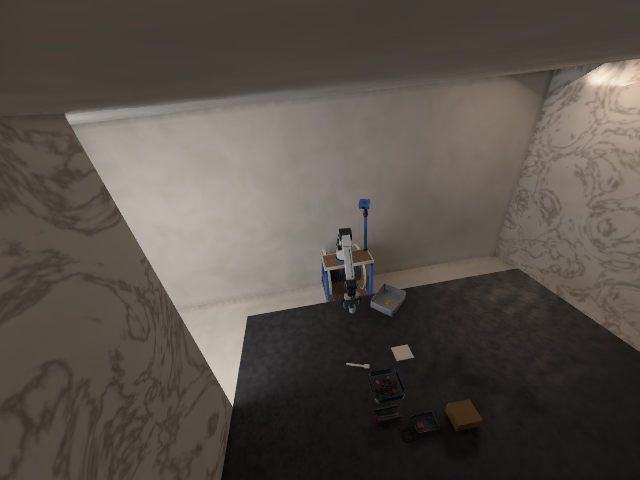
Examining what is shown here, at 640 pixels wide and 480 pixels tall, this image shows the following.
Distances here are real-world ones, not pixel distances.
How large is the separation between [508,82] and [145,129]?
3640 millimetres

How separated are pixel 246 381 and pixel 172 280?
2.12m

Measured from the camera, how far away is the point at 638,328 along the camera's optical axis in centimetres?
211.4

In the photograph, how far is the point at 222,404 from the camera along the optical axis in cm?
127.2

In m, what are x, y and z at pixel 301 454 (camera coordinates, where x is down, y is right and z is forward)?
(1.078, -0.093, 1.180)

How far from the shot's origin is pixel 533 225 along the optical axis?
9.578 feet

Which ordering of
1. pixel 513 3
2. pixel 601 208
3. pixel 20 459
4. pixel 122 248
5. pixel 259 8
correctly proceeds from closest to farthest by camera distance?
pixel 259 8 < pixel 513 3 < pixel 20 459 < pixel 122 248 < pixel 601 208

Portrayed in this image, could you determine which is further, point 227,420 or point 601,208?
point 601,208

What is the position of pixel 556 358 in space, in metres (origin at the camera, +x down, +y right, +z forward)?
(0.735, 1.467, 1.457)

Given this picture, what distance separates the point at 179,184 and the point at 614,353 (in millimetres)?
3682

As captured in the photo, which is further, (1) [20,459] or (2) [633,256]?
(2) [633,256]

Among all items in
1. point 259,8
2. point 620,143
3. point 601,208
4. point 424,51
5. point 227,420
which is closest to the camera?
point 259,8

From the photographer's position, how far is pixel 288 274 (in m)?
3.25

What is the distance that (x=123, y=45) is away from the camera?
0.13 metres

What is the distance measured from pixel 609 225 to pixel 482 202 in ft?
3.71

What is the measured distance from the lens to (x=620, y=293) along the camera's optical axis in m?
2.20

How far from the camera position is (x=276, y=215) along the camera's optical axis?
279.7cm

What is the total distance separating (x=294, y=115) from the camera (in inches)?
90.83

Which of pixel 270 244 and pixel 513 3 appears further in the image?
pixel 270 244

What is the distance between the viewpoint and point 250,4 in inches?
3.87

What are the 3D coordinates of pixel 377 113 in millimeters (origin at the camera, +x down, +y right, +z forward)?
(-1295, 588, 2404)

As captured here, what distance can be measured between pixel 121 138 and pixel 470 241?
170.94 inches

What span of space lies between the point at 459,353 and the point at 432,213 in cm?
197.8
